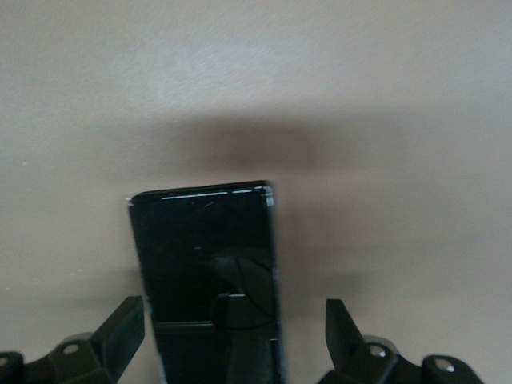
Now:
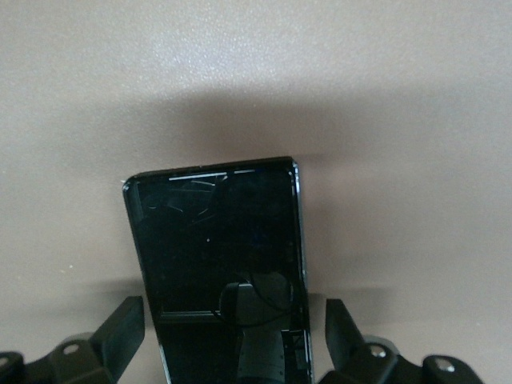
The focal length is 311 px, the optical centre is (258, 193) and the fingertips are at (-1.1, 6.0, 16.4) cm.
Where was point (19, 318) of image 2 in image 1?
[27, 311]
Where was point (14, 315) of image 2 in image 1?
[23, 308]
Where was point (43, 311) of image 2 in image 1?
[49, 305]
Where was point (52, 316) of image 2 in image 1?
[57, 309]
